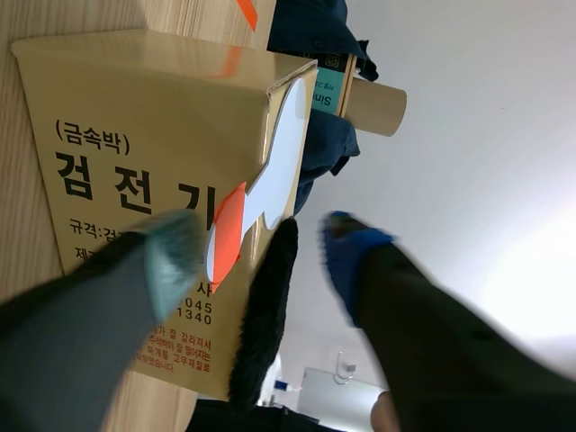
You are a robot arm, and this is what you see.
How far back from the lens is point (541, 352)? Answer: 1860 millimeters.
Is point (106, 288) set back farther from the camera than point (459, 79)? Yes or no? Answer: No.
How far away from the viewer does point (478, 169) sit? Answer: 1118 millimeters.
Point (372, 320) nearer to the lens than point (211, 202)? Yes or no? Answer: Yes.
